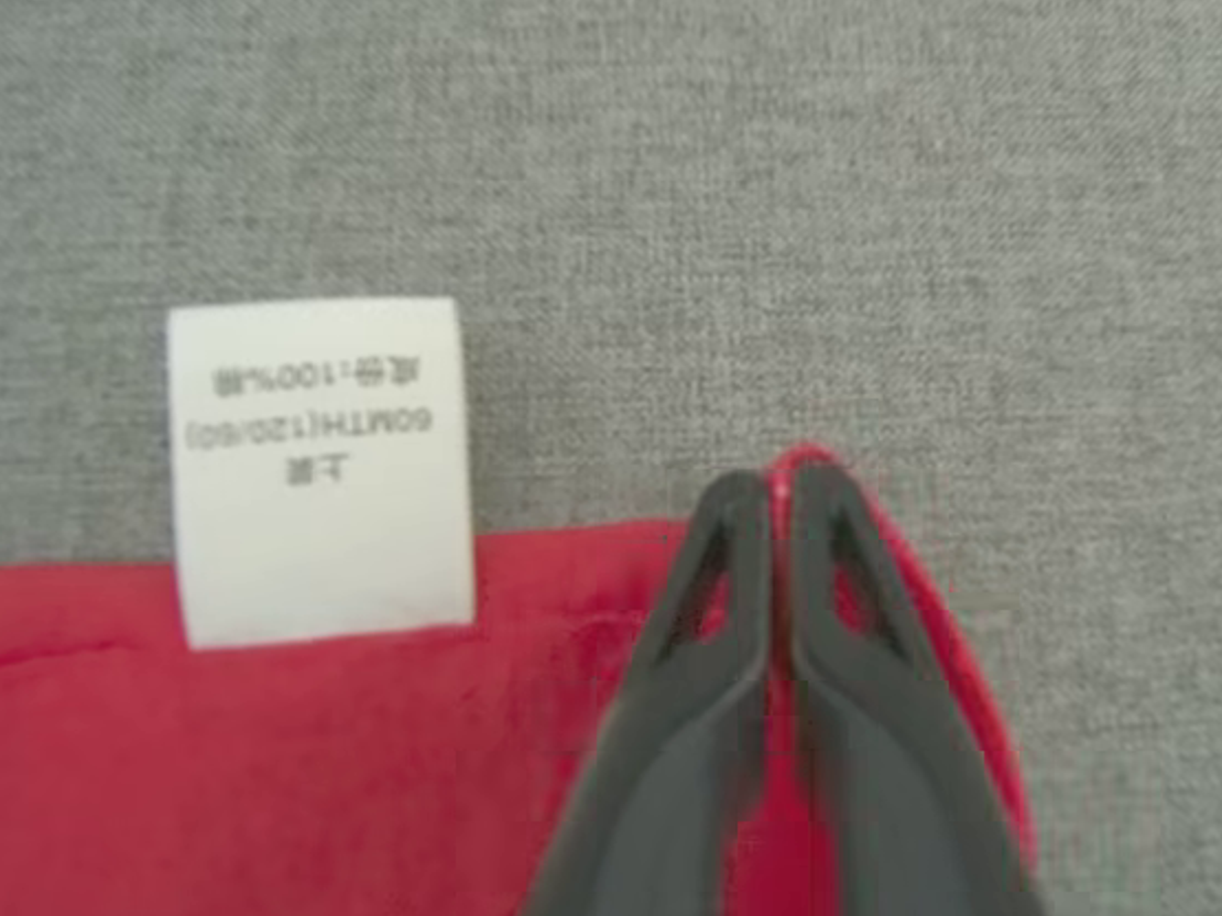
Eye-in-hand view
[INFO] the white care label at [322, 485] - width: 2.6 cm.
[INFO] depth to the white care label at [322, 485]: 10.0 cm.
